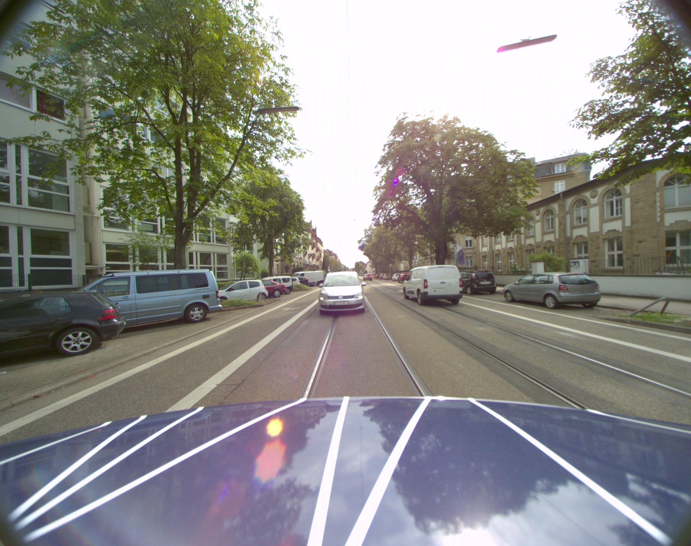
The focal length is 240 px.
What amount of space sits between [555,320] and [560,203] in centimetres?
1979

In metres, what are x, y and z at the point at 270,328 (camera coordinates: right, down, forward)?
(-2.53, 1.74, 8.04)

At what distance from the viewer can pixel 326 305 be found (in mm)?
8812

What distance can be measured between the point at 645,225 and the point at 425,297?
55.8 feet

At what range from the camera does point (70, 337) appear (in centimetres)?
524

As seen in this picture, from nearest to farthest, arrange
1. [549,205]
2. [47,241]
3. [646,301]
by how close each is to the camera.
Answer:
[646,301] → [47,241] → [549,205]

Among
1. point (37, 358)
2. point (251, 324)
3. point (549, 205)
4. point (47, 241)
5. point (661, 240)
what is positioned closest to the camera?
point (37, 358)

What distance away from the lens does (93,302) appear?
577cm

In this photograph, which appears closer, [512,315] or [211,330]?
[211,330]

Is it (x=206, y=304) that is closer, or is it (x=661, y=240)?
(x=206, y=304)

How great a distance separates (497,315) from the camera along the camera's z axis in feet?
29.1

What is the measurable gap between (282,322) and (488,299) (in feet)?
39.4

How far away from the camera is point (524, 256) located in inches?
1040

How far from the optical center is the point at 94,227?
15973 millimetres

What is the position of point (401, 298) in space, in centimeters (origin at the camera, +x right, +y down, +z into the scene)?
(346, 145, 1542)

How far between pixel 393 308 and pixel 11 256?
1901 cm

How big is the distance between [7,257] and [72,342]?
10.8 meters

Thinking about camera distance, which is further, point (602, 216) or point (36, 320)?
point (602, 216)

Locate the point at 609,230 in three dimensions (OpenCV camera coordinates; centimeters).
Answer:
(1918, -331, 1772)

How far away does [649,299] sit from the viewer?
1040cm

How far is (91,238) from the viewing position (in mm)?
16251

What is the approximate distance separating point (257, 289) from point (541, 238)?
26737 mm

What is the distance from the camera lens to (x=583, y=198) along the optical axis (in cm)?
1951
